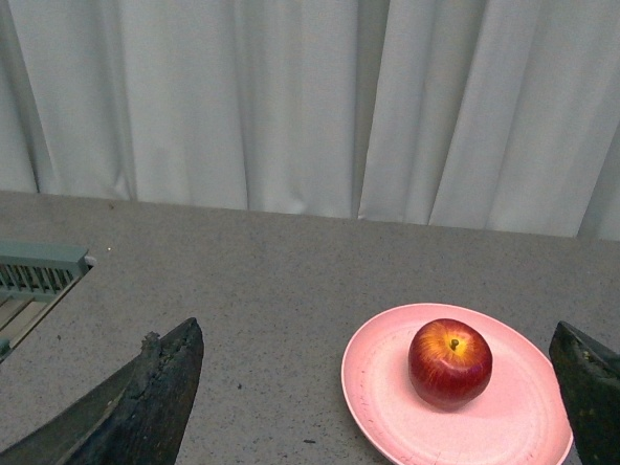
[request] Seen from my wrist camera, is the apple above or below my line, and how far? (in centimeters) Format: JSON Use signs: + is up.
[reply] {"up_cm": -20.2}
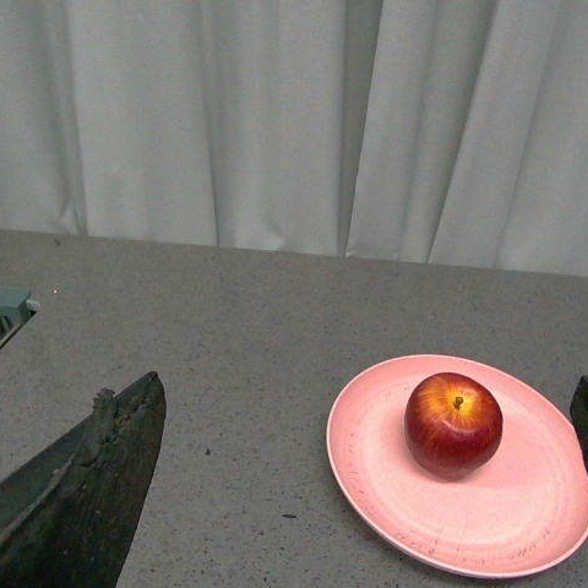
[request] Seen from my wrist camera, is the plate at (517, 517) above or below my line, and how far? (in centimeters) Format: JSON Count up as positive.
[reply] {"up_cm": -27.6}
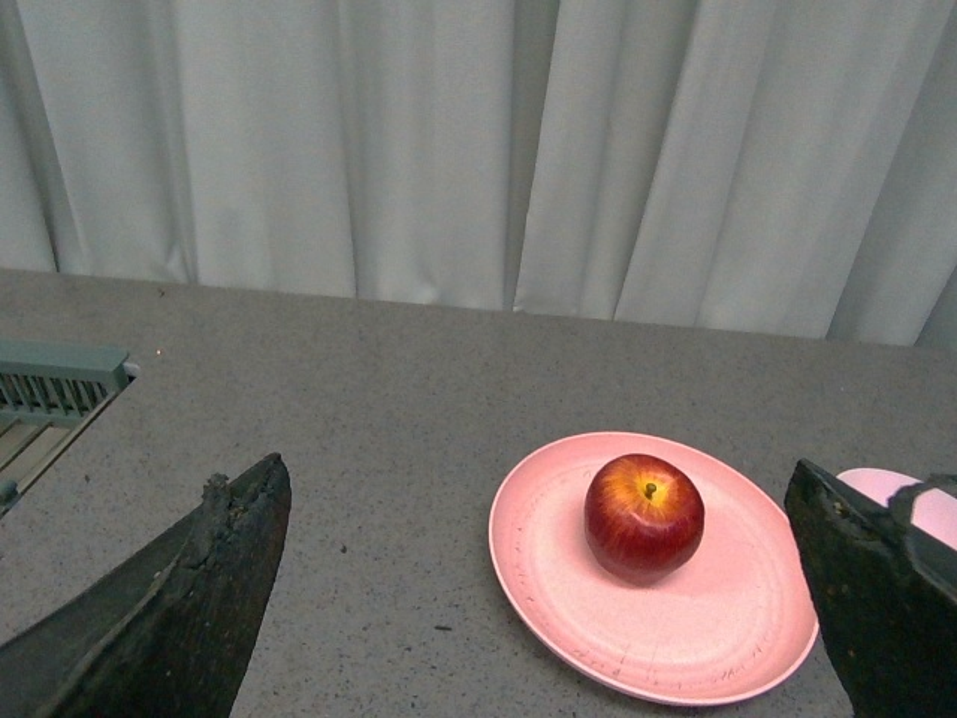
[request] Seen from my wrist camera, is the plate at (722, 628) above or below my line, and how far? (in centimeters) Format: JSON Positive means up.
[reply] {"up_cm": -27.6}
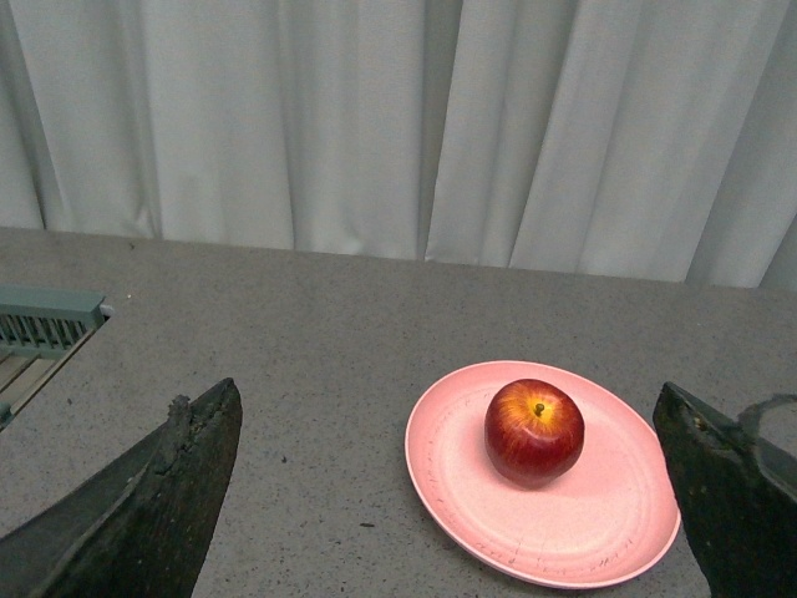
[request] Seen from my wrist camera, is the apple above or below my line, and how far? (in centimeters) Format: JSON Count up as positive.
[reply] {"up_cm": -20.1}
